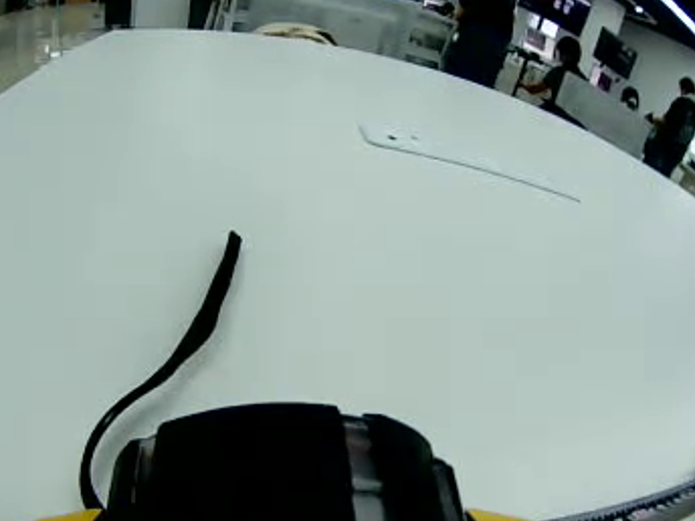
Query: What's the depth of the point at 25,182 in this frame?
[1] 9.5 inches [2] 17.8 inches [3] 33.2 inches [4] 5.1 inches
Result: 1
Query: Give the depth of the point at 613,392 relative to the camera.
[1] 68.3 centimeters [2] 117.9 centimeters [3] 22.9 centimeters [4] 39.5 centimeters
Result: 3
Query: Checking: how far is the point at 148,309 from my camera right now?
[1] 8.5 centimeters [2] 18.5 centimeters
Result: 2
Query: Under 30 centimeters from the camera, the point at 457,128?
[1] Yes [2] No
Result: 2
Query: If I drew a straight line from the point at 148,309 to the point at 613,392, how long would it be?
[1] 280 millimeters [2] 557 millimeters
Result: 1
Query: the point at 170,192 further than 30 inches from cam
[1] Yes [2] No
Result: 2
